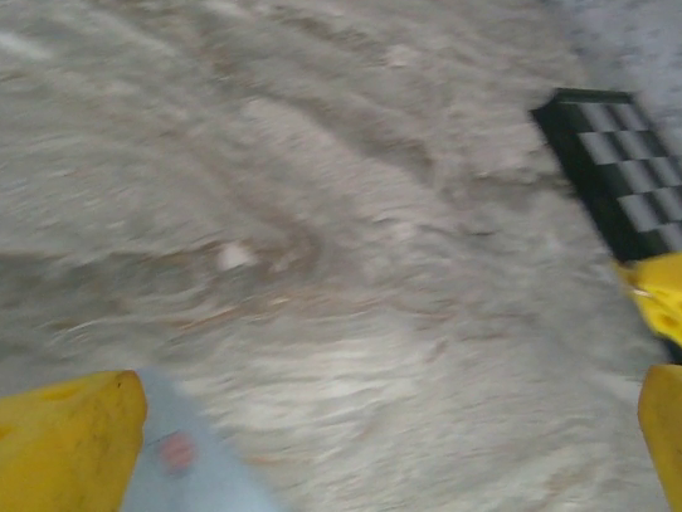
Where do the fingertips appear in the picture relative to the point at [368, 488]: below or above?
The fingertips appear above the point at [368, 488] in the picture.
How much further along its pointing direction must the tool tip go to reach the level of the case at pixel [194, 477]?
About 4.2 cm, forward only.
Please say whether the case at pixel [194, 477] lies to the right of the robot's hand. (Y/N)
N
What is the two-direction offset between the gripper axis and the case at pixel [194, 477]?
Move the gripper 6.6 cm to the left and 8.2 cm down.
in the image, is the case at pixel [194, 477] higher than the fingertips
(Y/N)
N.
